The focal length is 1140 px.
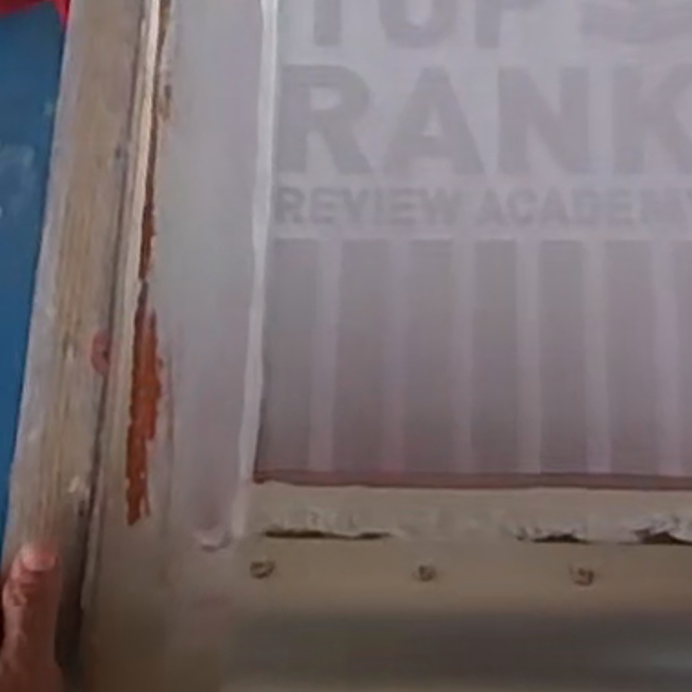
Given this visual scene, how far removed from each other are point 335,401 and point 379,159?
140mm

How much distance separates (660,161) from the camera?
61.9 cm

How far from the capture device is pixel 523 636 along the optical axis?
0.520 m

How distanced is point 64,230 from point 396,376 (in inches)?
7.42

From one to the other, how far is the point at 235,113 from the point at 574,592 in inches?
12.64

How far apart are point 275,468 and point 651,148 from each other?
10.64 inches

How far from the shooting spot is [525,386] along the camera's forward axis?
1.950ft

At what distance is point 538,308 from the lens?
0.605m

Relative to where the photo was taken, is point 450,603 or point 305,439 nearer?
point 450,603

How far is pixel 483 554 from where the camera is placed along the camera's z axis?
21.35 inches

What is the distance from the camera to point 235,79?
2.131 ft

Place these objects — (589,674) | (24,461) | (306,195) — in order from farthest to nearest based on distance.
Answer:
(306,195), (24,461), (589,674)

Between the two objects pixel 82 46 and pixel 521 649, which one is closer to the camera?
pixel 521 649

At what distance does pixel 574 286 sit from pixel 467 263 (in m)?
0.059

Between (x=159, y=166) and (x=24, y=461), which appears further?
(x=159, y=166)

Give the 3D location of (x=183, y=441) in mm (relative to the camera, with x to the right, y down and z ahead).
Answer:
(-85, 50, 596)

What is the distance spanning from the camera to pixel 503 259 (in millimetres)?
612

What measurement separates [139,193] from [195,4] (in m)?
0.121

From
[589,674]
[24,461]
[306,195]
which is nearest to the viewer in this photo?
[589,674]

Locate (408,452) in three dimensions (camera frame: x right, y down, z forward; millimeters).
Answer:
(32, 55, 585)

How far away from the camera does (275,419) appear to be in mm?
595

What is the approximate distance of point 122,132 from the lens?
2.015 feet

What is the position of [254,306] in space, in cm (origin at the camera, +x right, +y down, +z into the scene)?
(-4.9, -2.1, 61.3)
